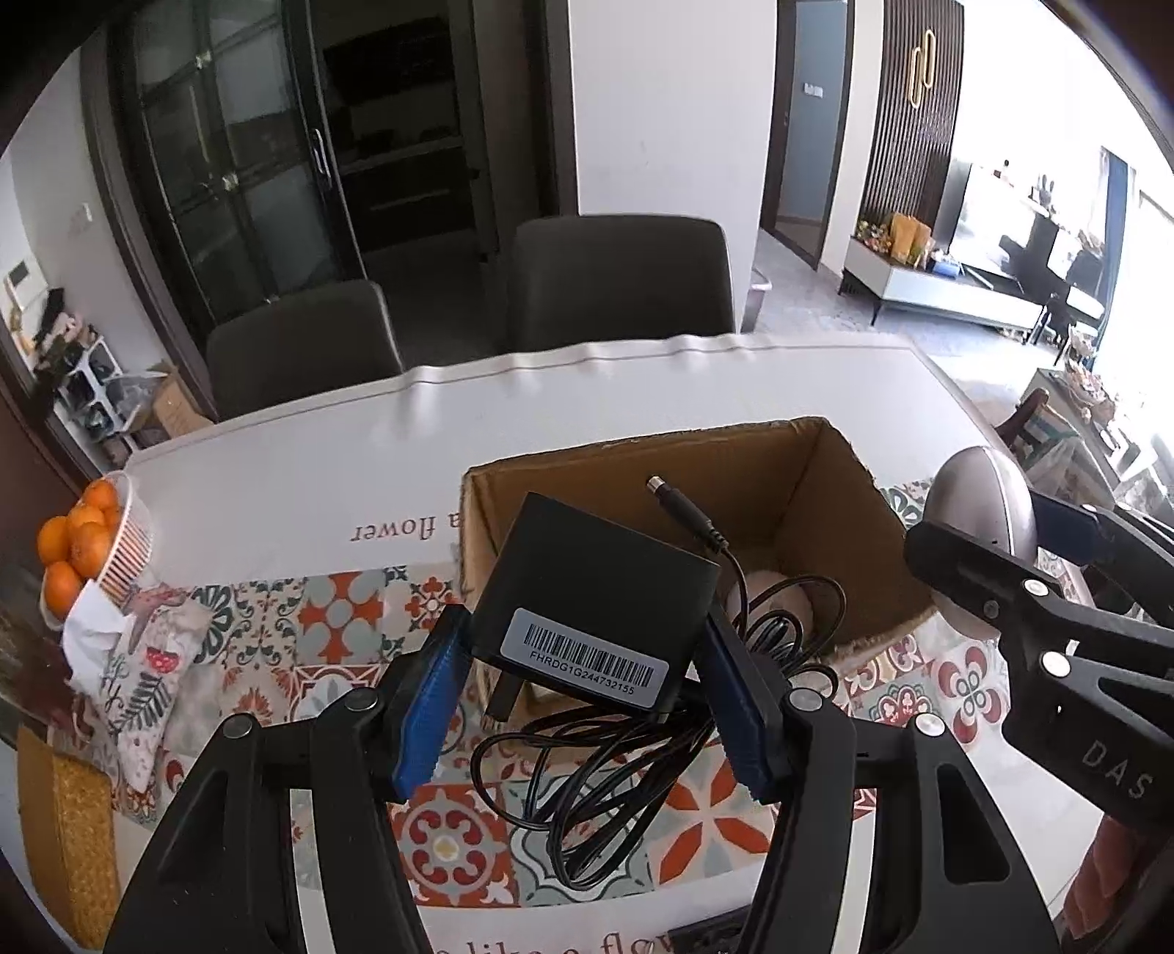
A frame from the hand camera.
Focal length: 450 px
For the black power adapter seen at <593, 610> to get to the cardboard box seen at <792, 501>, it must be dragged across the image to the right.
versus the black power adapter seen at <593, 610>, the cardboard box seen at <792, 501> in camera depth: farther
